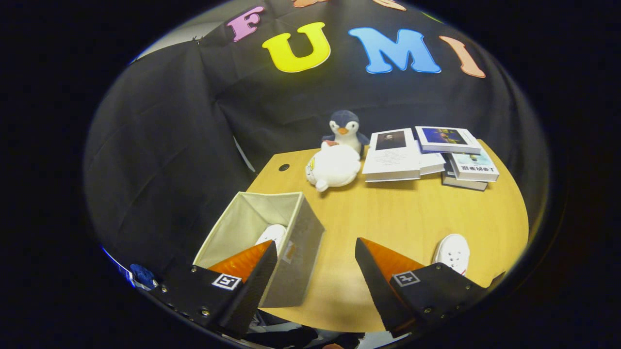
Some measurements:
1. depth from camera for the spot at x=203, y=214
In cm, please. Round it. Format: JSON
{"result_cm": 75}
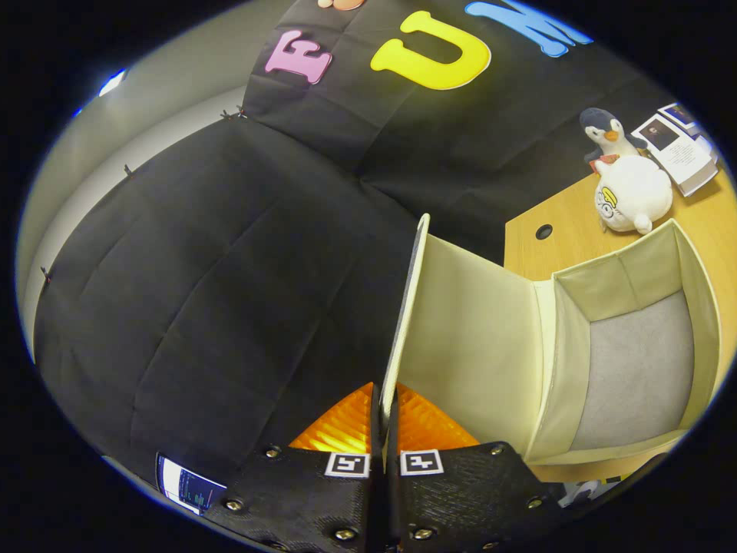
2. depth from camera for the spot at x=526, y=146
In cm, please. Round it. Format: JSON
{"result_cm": 54}
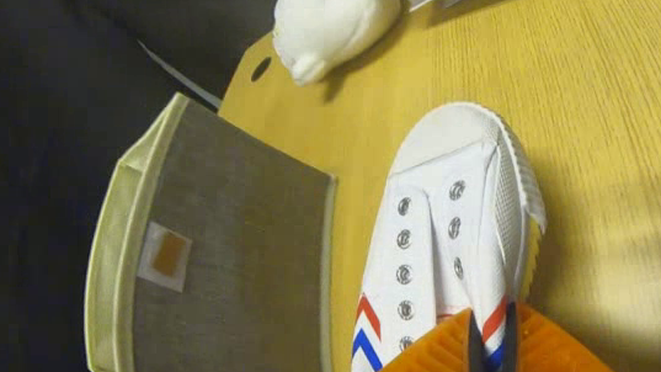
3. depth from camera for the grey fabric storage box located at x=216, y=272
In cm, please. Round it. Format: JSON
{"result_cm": 27}
